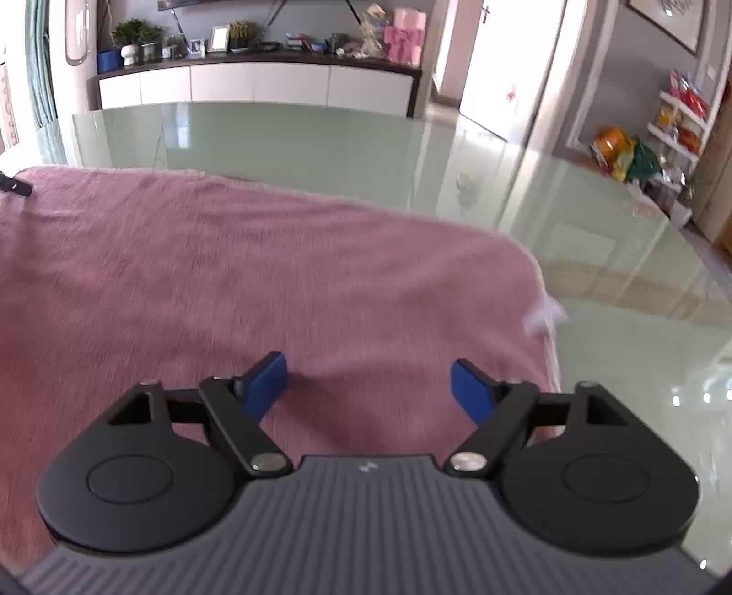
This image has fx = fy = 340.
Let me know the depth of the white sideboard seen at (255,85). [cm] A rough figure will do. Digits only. 140
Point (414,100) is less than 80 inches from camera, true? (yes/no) Yes.
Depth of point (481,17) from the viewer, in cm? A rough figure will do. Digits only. 195
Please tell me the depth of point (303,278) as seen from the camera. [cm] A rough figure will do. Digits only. 21
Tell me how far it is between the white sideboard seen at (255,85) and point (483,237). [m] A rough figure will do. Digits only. 1.62
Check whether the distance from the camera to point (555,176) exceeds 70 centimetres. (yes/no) No.
